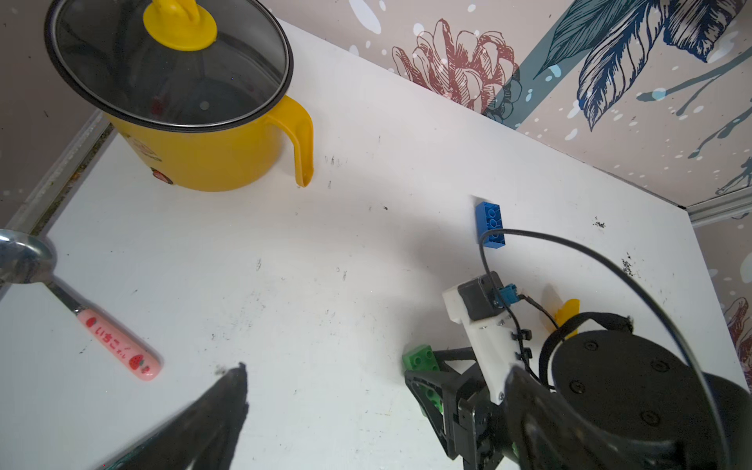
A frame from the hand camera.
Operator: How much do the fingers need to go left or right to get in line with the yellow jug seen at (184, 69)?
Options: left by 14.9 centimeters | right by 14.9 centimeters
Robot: left by 14.9 centimeters
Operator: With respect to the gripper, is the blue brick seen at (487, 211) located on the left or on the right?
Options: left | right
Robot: right
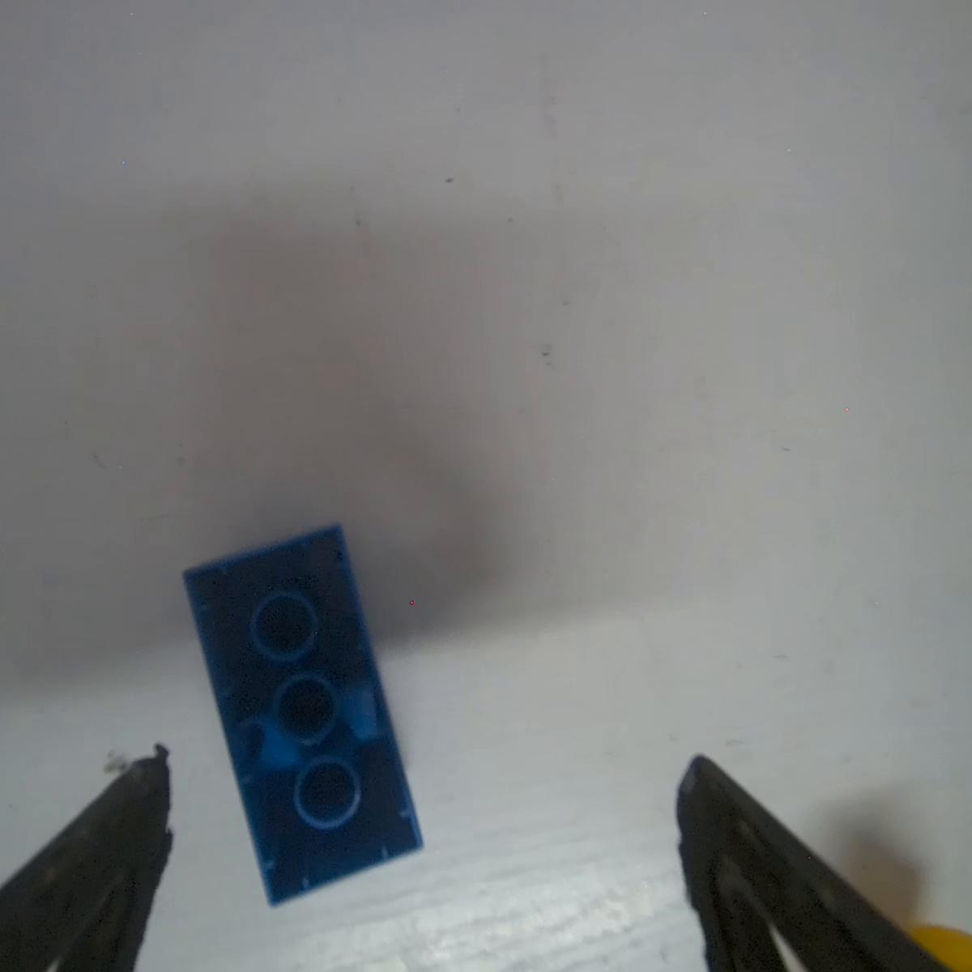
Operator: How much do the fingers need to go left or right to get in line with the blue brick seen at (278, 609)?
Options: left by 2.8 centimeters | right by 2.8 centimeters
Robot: left by 2.8 centimeters
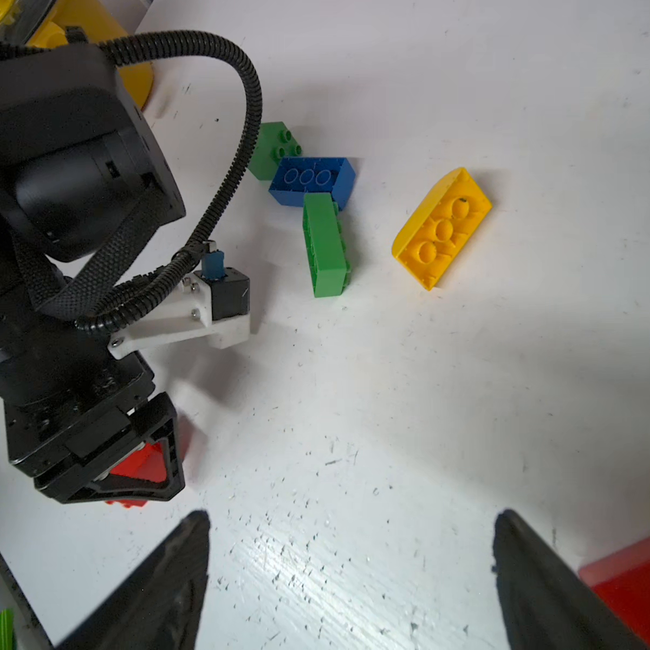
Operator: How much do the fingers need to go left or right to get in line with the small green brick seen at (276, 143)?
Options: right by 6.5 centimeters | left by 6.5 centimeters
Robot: left by 6.5 centimeters
